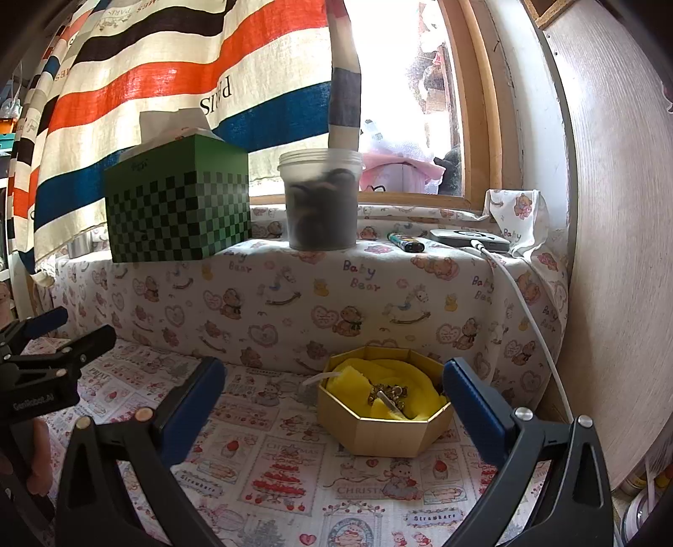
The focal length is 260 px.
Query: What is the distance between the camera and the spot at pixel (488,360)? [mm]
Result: I'd say 229 mm.
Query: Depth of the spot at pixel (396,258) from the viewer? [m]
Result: 0.237 m or so.
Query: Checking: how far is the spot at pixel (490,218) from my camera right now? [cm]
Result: About 32.4 cm from the camera.
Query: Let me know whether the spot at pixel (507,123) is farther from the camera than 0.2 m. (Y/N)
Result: Y
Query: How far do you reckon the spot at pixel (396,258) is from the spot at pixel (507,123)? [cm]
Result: Looks like 29.9 cm.
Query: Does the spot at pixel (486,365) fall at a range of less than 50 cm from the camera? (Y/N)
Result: Y
